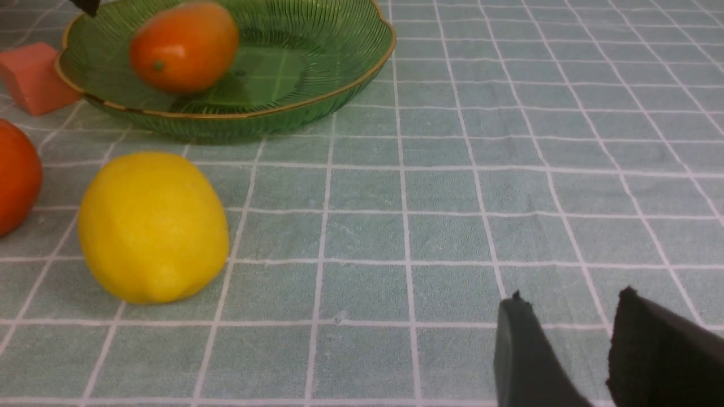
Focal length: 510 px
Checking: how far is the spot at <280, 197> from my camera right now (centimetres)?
~32.1 cm
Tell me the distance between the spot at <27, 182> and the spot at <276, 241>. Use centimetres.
~13.7 cm
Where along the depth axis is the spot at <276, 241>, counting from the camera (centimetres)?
~29.3 cm
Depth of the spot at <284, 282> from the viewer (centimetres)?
~27.1 cm
